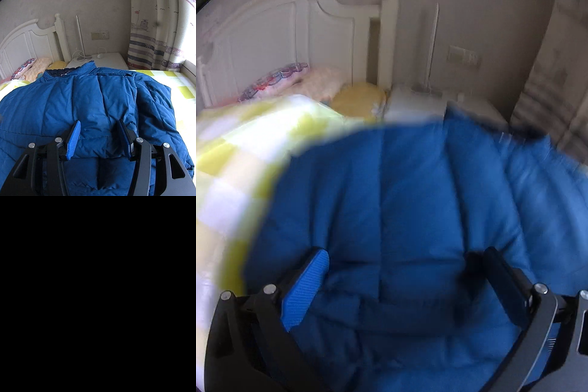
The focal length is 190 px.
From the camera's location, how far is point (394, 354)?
0.068m

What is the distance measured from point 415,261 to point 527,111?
835mm

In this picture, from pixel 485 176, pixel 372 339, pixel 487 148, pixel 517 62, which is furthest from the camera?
pixel 517 62

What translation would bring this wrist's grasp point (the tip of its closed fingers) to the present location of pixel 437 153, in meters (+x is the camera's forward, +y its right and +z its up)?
(0.020, 0.029, 0.072)

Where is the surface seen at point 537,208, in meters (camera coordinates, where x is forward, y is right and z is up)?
(0.121, 0.121, -0.010)

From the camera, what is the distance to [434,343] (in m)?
0.072

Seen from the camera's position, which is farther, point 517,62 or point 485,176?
point 517,62

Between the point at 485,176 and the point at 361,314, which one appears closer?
the point at 361,314

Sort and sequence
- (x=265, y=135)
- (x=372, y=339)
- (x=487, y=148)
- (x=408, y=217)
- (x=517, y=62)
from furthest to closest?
1. (x=517, y=62)
2. (x=265, y=135)
3. (x=487, y=148)
4. (x=408, y=217)
5. (x=372, y=339)

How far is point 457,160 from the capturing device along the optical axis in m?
0.146

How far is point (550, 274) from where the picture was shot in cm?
9.0

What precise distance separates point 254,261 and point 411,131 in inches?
6.56

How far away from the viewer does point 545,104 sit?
50.1 cm

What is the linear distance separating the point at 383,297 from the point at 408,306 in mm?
14

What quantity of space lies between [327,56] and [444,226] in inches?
38.93

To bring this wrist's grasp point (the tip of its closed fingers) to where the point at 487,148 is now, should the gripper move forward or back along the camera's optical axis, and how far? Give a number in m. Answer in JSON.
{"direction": "forward", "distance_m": 0.033}

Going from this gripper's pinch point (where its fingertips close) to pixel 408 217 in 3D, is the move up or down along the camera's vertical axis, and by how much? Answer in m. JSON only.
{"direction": "up", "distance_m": 0.023}

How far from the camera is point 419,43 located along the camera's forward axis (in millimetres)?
660

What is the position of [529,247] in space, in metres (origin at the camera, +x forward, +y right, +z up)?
(0.105, 0.100, -0.038)

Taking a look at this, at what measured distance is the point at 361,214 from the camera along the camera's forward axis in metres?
0.115

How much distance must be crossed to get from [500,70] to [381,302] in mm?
1099

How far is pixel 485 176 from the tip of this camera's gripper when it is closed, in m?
0.085

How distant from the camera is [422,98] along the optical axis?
2.341 feet

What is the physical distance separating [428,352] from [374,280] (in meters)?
0.050

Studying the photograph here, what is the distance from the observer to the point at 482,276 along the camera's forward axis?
0.095 metres

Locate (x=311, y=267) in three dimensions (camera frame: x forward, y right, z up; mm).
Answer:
(85, -42, -37)

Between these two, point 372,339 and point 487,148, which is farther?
point 487,148
